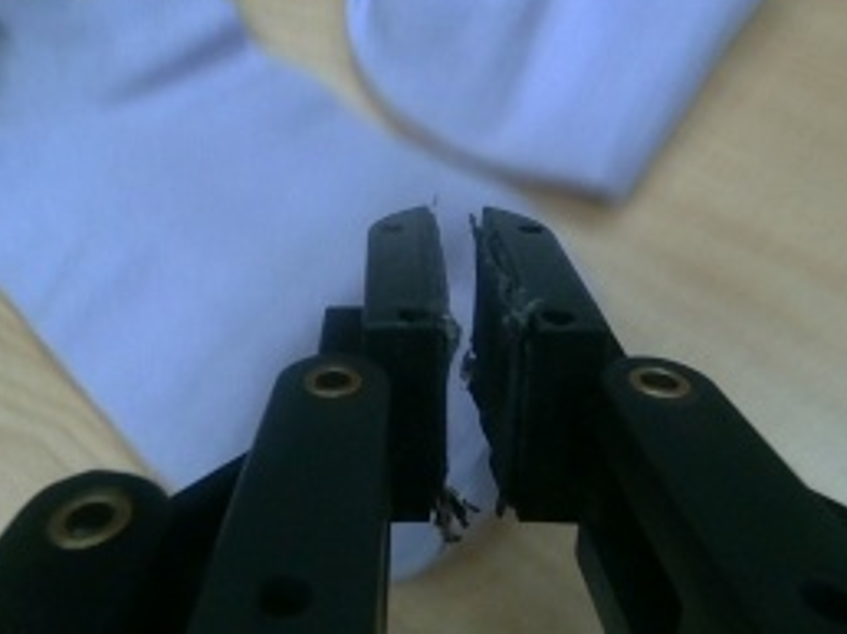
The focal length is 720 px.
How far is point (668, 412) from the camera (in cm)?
6.4
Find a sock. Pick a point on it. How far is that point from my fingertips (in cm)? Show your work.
Where the fingertips would meet: at (439, 281), depth: about 11.2 cm
Sock: at (159, 185), depth: about 15.9 cm
Forward = object depth - fingertip depth = 15.9 - 11.2 = 4.7 cm
Right of the fingertips: about -5.9 cm
Down from the fingertips: about -1.8 cm
Straight-line distance = sqrt(forward^2 + right^2 + down^2) = sqrt(4.7^2 + (-5.9)^2 + (-1.8)^2) = 7.8 cm
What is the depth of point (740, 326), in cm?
13.9
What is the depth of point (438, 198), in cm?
15.4
